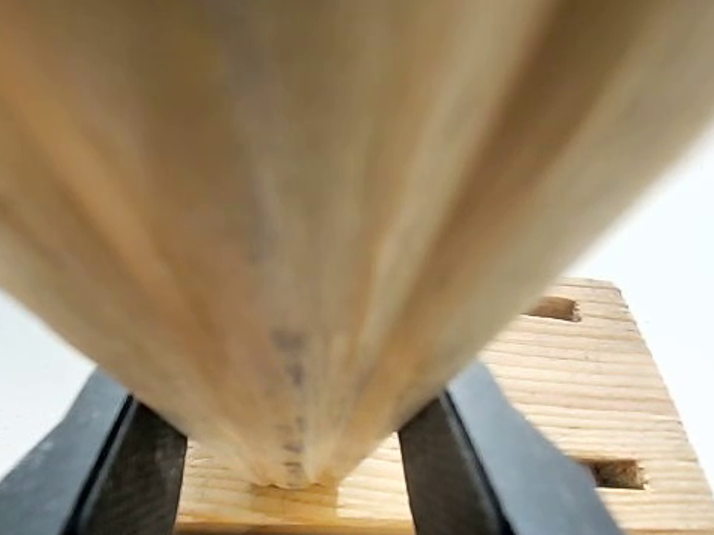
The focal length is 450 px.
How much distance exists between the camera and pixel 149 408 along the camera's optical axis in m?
0.07

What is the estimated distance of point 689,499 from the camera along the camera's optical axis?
132 mm

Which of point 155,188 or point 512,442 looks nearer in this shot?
point 155,188

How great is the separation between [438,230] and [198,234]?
2.4cm

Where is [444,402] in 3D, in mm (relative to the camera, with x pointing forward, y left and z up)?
(69, -13, -20)

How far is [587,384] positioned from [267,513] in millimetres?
105

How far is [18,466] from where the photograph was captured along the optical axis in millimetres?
54

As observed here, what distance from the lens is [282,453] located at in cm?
7.6

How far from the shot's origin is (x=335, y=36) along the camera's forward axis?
3.5cm

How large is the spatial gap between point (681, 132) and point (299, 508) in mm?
106

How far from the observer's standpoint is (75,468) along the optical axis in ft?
0.18

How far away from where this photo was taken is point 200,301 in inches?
1.95

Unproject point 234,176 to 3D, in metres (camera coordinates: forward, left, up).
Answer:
(0.040, 0.011, 0.008)

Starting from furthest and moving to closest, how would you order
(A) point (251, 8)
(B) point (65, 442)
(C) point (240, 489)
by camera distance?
(C) point (240, 489)
(B) point (65, 442)
(A) point (251, 8)

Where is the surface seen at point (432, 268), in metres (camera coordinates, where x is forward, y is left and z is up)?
(0.052, -0.008, 0.000)

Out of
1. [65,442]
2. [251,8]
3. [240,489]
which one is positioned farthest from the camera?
[240,489]

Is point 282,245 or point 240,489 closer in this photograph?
point 282,245

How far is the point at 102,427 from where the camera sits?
59mm

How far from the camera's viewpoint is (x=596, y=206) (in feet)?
0.16

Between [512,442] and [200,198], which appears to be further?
[512,442]

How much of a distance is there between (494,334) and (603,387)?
0.356 feet

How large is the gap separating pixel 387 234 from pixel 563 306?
147 mm
